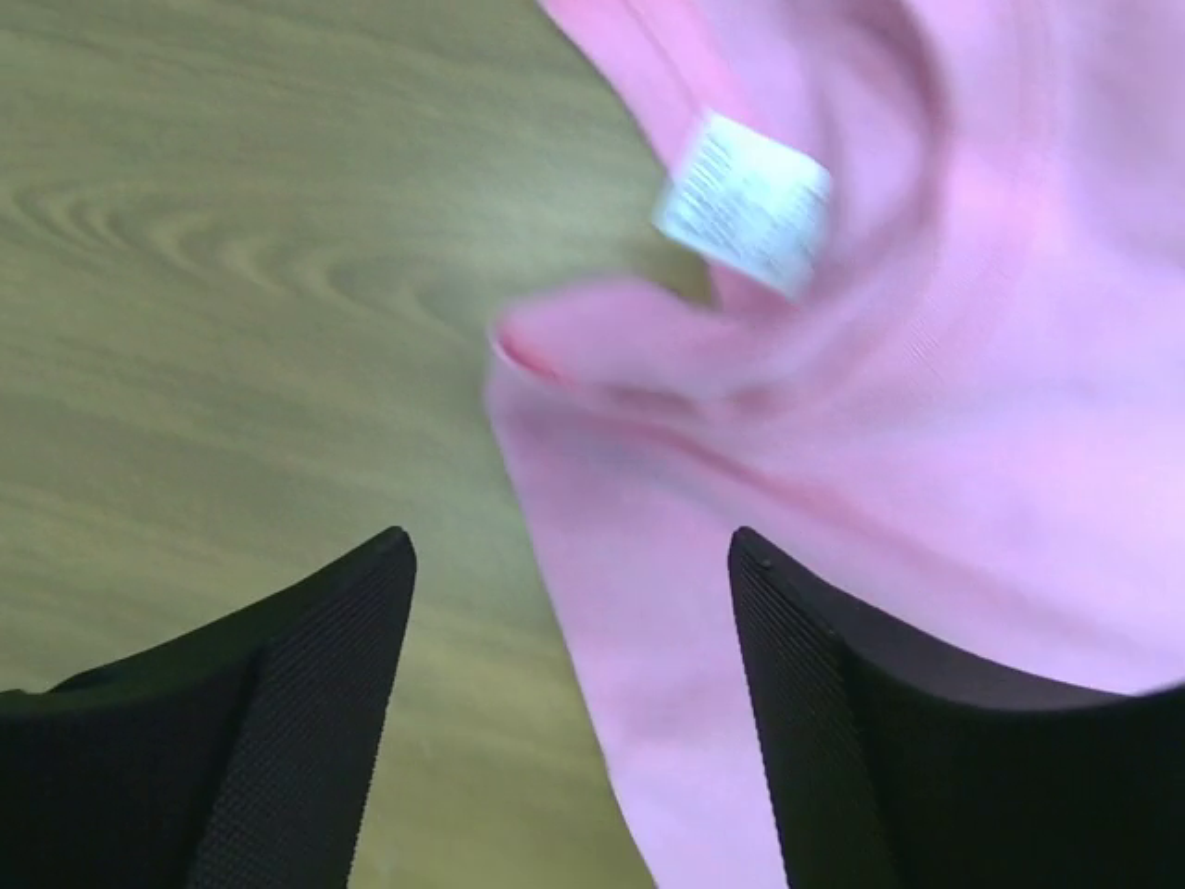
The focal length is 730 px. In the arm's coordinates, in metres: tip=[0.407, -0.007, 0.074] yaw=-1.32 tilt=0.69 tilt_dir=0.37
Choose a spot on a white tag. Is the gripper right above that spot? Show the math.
White tag: at (747, 199)
Where the gripper would land: (596, 479)
Gap right in the picture ≈ 0.039 m
Gap up in the picture ≈ 0.075 m
Picture right, in the arm's axes = (cos(yaw), sin(yaw)) = (cos(-1.32), sin(-1.32)) = (0.248, -0.969)
Picture up, in the arm's axes = (-sin(yaw), cos(yaw)) = (0.969, 0.248)
Move = gap right * picture right + gap up * picture up = 0.039 * (0.248, -0.969) + 0.075 * (0.969, 0.248) = (0.082, -0.019) m
New position = tip + move = (0.407, -0.007) + (0.082, -0.019) = (0.489, -0.026) m
Distance to move = sqrt(0.082^2 + (-0.019)^2) = 0.084 m
Lined up (within 0.02 m)? 0.084 >= 0.02, so no
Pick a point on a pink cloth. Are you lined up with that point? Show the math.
Pink cloth: at (952, 426)
Where the gripper would land: (596, 479)
Gap right in the picture ≈ 0.095 m
Gap up in the picture ≈ 0.016 m
Picture right, in the arm's axes = (cos(yaw), sin(yaw)) = (cos(-1.32), sin(-1.32)) = (0.248, -0.969)
Picture up, in the arm's axes = (-sin(yaw), cos(yaw)) = (0.969, 0.248)
Move = gap right * picture right + gap up * picture up = 0.095 * (0.248, -0.969) + 0.016 * (0.969, 0.248) = (0.039, -0.088) m
New position = tip + move = (0.407, -0.007) + (0.039, -0.088) = (0.446, -0.095) m
Distance to move = sqrt(0.039^2 + (-0.088)^2) = 0.096 m
Lined up (within 0.02 m)? 0.096 >= 0.02, so no
